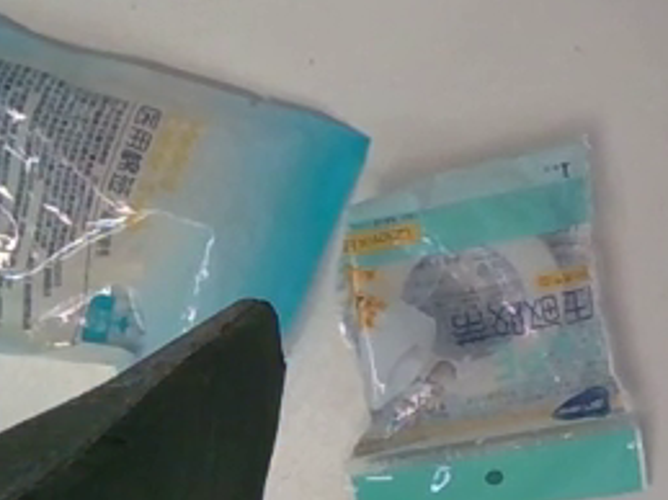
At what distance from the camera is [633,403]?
0.955 ft

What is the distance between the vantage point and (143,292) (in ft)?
0.983

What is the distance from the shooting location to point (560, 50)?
277 mm

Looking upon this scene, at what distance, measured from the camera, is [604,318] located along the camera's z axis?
28.4 cm

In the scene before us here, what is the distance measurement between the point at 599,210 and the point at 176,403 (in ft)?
0.626

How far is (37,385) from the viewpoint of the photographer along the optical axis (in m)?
0.321

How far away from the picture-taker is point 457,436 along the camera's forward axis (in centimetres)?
29.4

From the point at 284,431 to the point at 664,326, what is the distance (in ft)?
0.348

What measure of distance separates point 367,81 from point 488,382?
84mm

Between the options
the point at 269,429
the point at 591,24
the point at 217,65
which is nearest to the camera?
the point at 269,429

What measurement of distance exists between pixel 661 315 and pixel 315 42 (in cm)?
11.5

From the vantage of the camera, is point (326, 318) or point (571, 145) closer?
point (571, 145)

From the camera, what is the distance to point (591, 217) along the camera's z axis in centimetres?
28.2

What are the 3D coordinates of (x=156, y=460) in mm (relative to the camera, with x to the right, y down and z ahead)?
(-16, 19, 109)

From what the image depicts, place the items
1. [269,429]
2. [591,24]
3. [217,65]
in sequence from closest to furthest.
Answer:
1. [269,429]
2. [591,24]
3. [217,65]

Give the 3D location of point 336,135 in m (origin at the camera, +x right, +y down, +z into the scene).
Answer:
(0.002, -0.030, 0.291)

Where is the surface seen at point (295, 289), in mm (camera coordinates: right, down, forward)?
(-8, 10, 295)

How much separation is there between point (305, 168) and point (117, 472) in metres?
0.194

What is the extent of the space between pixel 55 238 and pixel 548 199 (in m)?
0.123

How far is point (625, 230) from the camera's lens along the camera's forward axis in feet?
0.929

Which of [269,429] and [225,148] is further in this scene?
[225,148]

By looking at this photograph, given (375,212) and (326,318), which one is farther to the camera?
(326,318)

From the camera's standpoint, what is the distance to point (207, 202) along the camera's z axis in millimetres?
286
